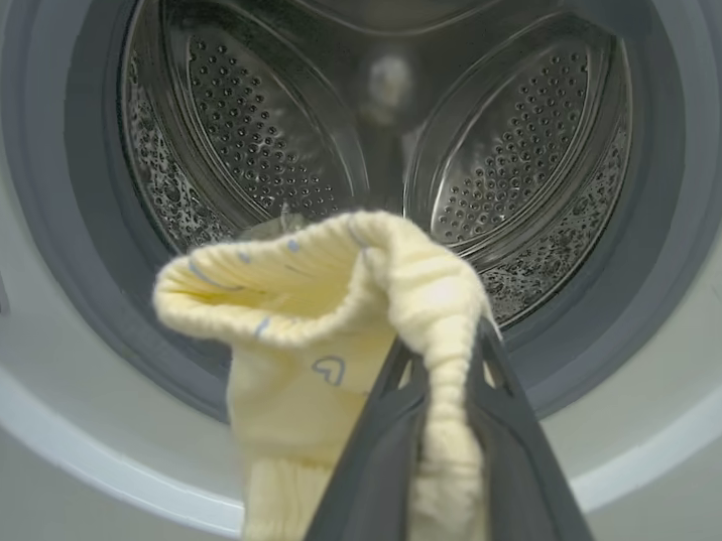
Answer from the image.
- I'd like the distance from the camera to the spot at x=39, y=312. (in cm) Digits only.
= 28.1
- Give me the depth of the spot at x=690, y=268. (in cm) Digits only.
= 23.7
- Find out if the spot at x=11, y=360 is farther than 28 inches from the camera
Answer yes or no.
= No
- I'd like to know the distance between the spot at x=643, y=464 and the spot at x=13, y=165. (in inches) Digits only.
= 15.2
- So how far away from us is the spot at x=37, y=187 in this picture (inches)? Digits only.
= 9.4
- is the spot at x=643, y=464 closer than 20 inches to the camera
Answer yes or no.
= Yes
